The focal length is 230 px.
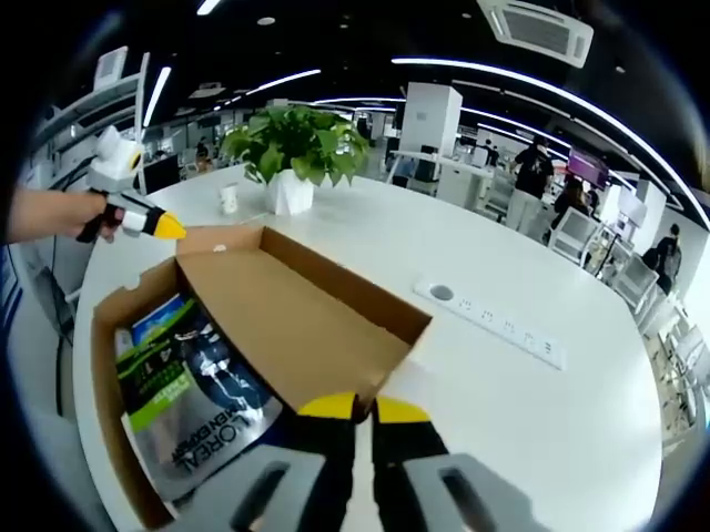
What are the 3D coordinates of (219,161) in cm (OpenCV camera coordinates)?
(-328.6, -282.1, 400.0)

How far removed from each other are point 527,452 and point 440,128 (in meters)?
5.65

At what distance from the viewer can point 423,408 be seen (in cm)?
21.5

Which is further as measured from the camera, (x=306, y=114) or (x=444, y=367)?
(x=306, y=114)

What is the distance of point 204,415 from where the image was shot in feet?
0.37

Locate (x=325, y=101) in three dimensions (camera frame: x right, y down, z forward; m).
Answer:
(-1.154, -5.554, 5.362)

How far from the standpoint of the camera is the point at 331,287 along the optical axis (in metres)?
0.28

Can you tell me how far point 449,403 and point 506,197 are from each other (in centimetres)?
292.0

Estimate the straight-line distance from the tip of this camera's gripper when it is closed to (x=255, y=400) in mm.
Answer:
86

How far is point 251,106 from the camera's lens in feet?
14.96

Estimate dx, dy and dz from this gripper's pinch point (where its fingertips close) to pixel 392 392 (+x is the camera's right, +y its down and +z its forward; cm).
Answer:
(1.9, 5.9, 10.2)

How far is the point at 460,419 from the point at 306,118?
611 millimetres

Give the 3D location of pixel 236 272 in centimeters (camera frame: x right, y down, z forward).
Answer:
(-15.1, -1.6, 24.9)

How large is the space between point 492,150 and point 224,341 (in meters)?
6.46

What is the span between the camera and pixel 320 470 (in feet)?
0.17

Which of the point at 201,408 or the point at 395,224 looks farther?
the point at 395,224

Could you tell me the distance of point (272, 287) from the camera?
0.25 meters

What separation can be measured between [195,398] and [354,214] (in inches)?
22.60

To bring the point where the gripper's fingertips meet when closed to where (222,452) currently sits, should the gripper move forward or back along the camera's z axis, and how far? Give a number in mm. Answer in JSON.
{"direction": "back", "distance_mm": 27}

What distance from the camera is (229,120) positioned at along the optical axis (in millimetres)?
4363

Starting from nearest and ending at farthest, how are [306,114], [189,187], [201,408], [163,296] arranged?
[201,408], [163,296], [306,114], [189,187]

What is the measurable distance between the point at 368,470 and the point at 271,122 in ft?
1.91

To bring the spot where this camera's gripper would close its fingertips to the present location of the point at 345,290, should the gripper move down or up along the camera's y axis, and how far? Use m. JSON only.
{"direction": "up", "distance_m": 0.049}

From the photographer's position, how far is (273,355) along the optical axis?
158 mm

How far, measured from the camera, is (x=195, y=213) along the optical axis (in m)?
0.58

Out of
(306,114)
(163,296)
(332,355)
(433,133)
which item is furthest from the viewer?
(433,133)

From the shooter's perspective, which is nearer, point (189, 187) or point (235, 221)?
point (235, 221)
